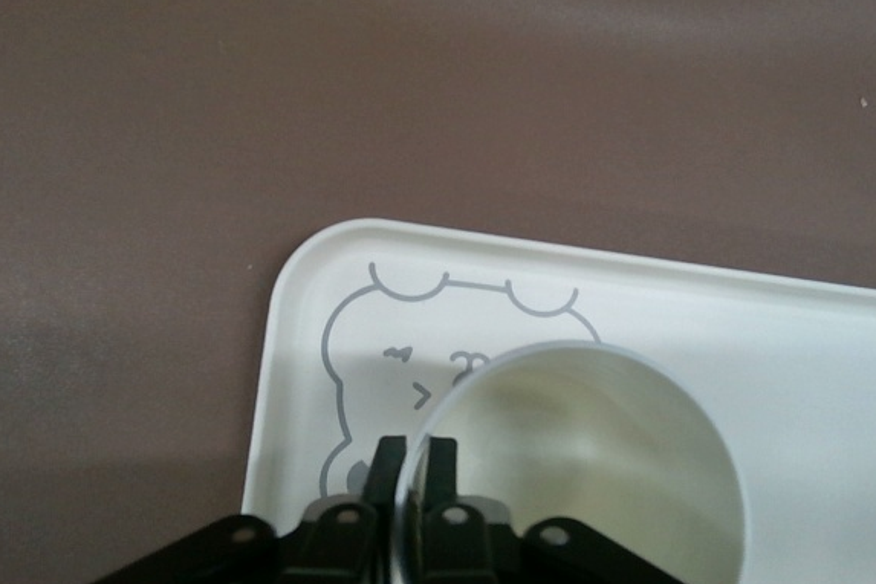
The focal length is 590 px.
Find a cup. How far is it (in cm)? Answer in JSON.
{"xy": [574, 430], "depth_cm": 19.7}
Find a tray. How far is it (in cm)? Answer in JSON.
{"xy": [814, 376], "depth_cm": 23.9}
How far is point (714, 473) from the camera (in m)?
0.154
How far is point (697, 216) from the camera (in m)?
0.241
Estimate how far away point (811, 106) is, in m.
0.259
